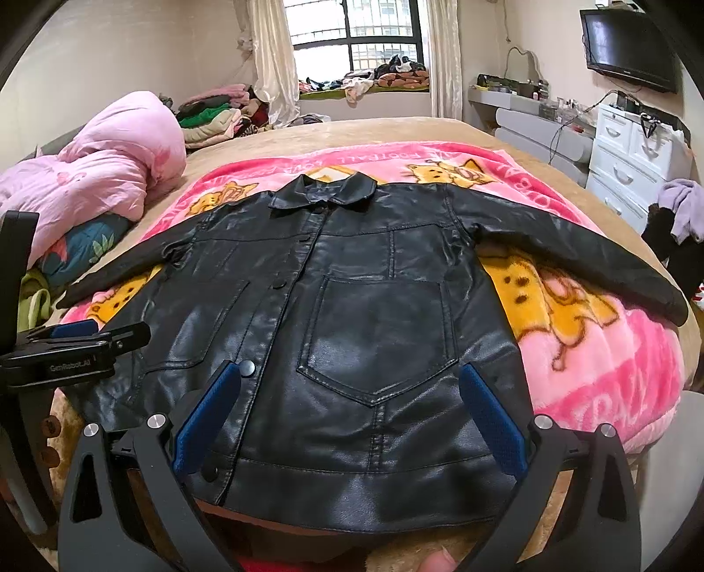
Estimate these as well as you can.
what is distance between pixel (464, 86) and pixel (423, 252)
[A] 539.1 centimetres
[B] 301.2 centimetres
[C] 964.6 centimetres
[D] 1726.2 centimetres
[B]
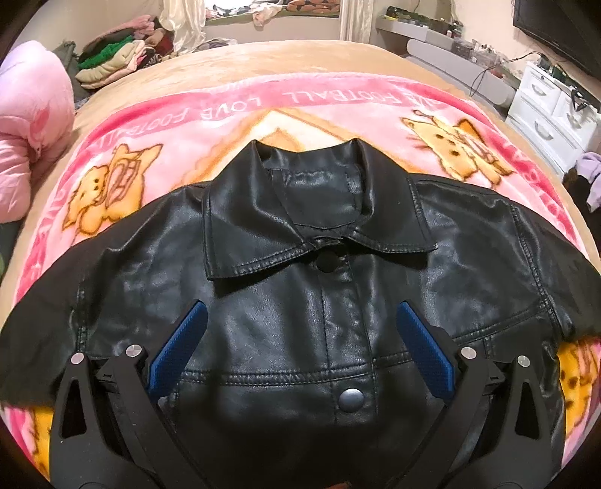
what is distance between pixel (334, 41) and pixel (180, 155)
[A] 190.3 centimetres
[B] 129.3 centimetres
[B]
